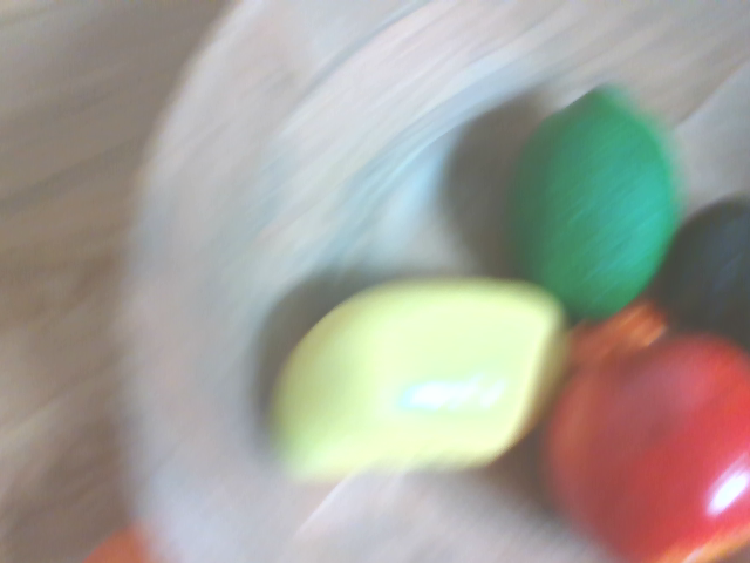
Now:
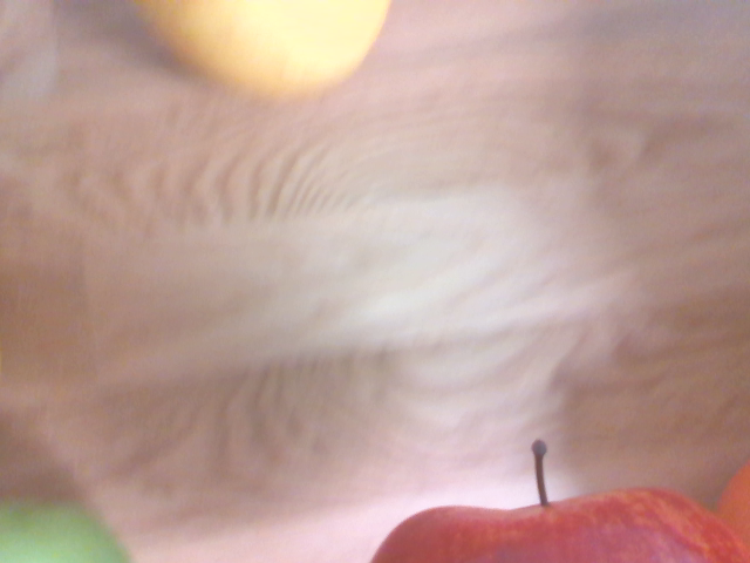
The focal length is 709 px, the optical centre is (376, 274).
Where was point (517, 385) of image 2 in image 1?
out of view
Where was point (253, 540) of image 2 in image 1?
out of view
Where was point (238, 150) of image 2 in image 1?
out of view
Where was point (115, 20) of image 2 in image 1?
out of view
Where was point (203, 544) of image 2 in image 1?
out of view
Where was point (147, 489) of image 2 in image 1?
out of view
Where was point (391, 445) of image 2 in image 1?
out of view
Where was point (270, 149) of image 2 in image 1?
out of view
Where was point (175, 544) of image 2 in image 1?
out of view
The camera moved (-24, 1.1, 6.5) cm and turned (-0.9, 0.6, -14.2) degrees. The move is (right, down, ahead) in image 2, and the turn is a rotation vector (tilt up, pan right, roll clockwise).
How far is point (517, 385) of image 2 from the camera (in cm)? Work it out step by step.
Same point in image 1: out of view, so can't triangulate
Estimated depth ≈ 24.4 cm
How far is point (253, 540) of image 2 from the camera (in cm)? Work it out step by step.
Same point in image 1: out of view, so can't triangulate
Estimated depth ≈ 23.1 cm
